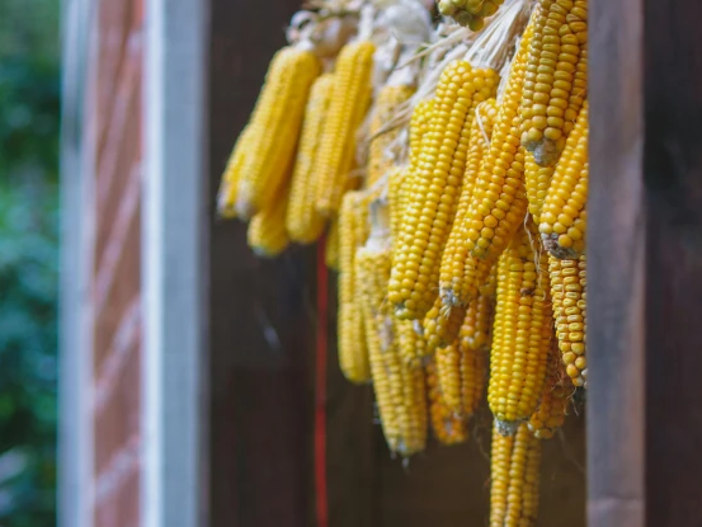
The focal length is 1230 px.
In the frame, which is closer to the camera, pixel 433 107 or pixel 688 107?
pixel 688 107

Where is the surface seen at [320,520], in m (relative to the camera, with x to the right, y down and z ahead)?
(-0.05, 0.39, 1.86)

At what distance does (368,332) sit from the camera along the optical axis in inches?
50.3

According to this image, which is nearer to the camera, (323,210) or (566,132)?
(566,132)

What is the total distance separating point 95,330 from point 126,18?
2072 mm

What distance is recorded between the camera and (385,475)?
1793 millimetres

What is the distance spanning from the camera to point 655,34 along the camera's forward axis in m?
0.65

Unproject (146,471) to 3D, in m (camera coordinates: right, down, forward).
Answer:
(-0.41, 0.42, 2.48)

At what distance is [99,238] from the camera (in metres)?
5.10

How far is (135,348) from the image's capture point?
3.00 m

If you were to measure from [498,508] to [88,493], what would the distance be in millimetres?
4962

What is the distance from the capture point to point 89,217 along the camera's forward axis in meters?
5.93

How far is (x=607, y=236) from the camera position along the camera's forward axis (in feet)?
2.21

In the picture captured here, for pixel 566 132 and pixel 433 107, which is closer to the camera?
pixel 566 132

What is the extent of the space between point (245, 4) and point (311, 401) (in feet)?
2.01

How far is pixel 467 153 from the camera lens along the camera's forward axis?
104 centimetres

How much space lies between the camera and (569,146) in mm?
857

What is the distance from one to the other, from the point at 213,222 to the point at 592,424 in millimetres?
1266

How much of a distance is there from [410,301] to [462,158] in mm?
129

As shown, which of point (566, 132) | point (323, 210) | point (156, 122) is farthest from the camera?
point (156, 122)

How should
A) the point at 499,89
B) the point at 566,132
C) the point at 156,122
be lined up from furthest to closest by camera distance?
the point at 156,122 → the point at 499,89 → the point at 566,132

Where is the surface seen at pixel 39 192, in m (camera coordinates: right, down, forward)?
(-3.16, -0.72, 12.50)

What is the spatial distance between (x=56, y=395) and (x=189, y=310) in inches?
301
